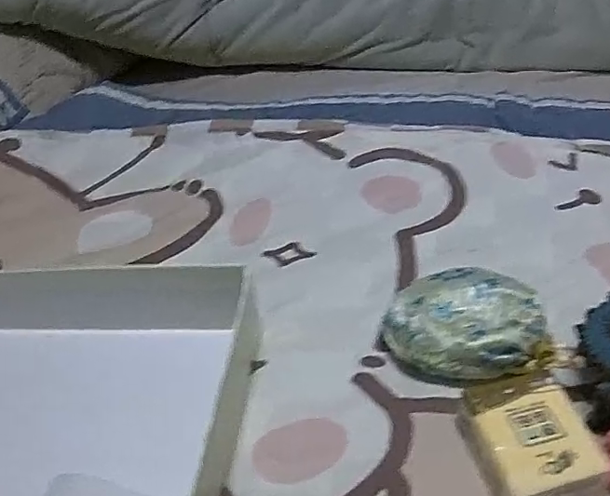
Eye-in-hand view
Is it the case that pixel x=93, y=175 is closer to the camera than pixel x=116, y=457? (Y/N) N.
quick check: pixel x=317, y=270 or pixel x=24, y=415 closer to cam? Pixel x=24, y=415.
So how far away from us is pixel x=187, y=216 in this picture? About 526 mm.
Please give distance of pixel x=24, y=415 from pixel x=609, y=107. About 555 mm.
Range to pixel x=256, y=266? About 471 mm.
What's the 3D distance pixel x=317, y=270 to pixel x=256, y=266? About 43 mm.
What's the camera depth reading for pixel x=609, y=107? About 603 mm.
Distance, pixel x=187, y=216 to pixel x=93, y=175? About 128 mm.
